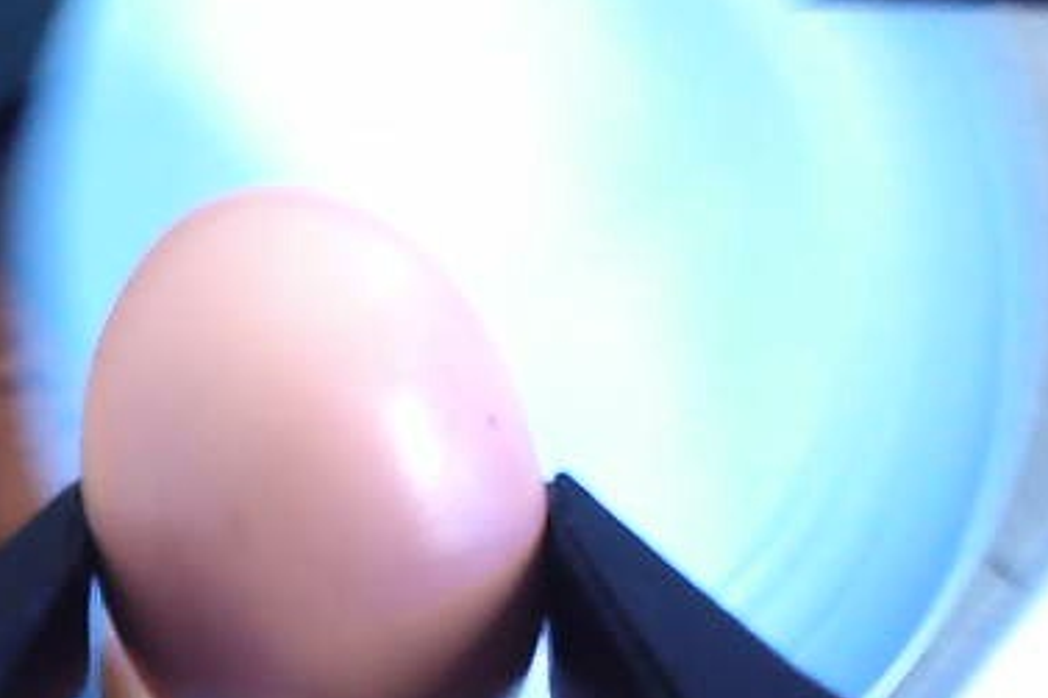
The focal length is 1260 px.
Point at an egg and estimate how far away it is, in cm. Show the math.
Position in the image: (315, 499)
Edge pixels: (103, 567), (529, 442)
Size in the image = sqrt((529 - 103)^2 + (567 - 442)^2) = 444 px
Physical size ≈ 3.8 cm
Distance from the camera = focal length * physical size / size in the image = 1260 * 3.8 / 444 = 10.8 cm
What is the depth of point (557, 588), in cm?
11.1
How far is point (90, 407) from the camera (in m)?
0.112
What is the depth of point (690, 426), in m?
0.257
